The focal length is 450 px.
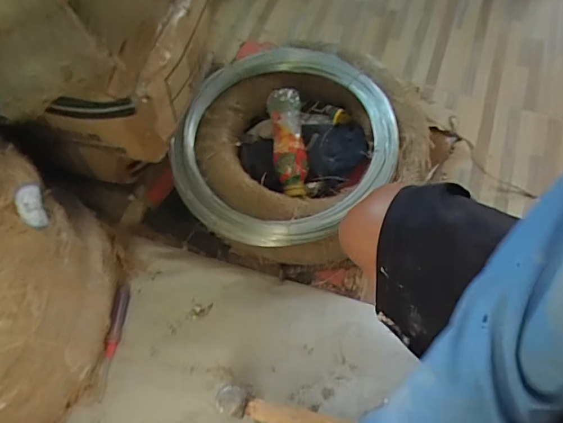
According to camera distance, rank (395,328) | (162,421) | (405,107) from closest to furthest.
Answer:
1. (395,328)
2. (162,421)
3. (405,107)

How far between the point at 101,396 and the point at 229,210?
326 millimetres

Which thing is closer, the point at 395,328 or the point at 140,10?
the point at 395,328

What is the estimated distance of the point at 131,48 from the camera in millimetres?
576

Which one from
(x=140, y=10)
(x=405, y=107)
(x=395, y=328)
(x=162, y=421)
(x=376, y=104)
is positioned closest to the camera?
(x=395, y=328)

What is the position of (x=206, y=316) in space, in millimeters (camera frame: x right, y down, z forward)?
(-116, 163, 691)

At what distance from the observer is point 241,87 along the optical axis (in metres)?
0.80

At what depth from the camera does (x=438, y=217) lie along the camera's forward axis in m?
0.43

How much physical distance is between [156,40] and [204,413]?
1.711 ft

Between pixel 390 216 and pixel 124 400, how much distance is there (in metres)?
0.47

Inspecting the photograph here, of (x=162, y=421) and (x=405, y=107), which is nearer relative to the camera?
(x=162, y=421)

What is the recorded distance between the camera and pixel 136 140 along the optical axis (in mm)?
642

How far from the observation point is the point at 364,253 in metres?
0.49

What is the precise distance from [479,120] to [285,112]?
16.12 inches

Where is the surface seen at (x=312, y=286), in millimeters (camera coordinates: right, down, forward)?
(51, 122, 731)

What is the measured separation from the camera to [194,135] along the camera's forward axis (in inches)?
29.14

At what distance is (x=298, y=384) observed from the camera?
651 mm

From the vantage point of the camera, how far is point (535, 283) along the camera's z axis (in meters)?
0.27

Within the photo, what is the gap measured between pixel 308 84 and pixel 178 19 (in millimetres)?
290

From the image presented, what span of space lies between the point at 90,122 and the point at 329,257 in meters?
0.40

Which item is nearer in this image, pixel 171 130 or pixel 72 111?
pixel 72 111

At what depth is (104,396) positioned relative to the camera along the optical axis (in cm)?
64.8

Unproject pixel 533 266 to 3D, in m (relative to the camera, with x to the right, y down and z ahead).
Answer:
(0.153, 0.034, 0.271)
